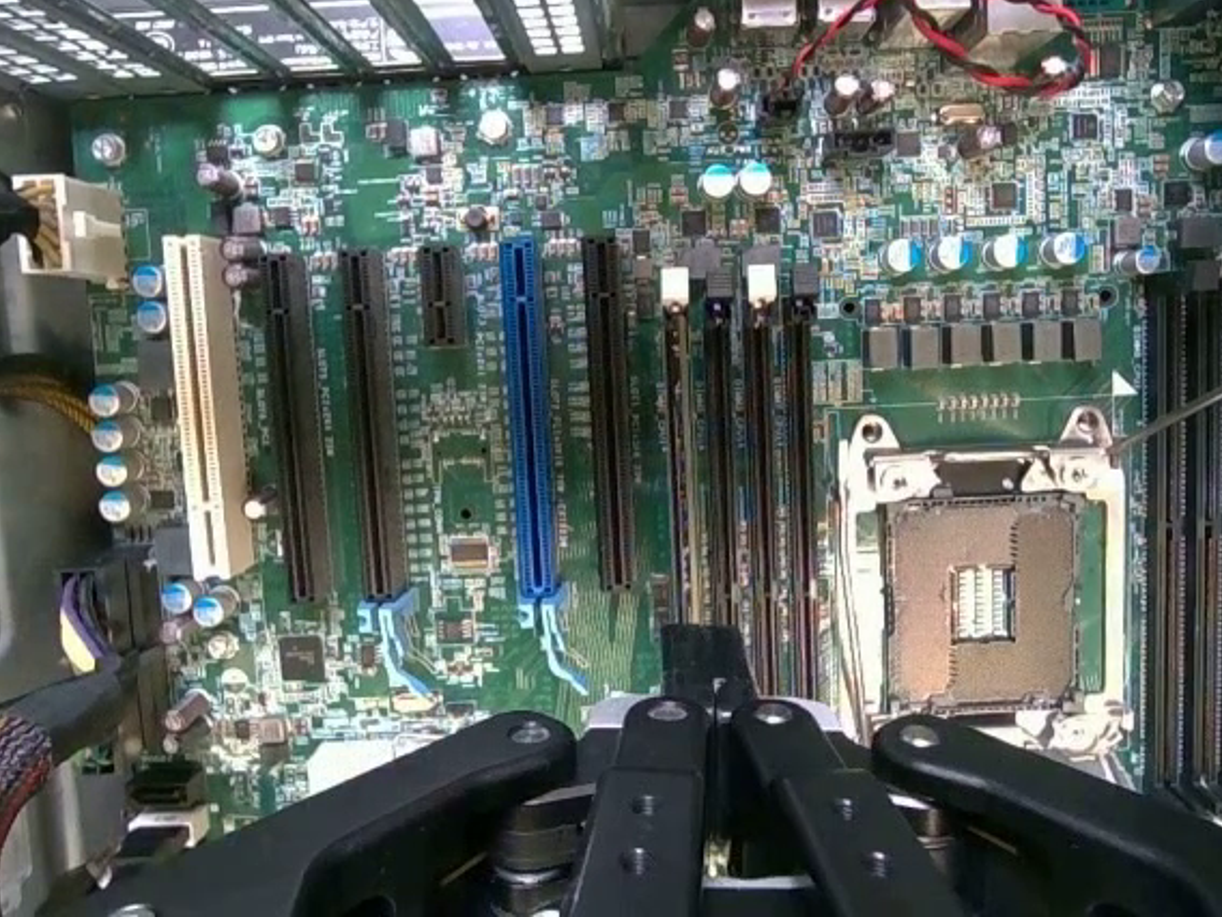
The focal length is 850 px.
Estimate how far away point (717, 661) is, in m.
0.139
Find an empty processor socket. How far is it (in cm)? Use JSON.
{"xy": [984, 584], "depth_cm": 22.3}
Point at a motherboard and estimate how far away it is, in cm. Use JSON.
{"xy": [465, 463], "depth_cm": 22.4}
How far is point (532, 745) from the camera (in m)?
0.101
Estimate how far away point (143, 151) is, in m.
0.217
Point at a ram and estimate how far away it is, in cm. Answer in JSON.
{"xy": [719, 487], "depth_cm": 22.1}
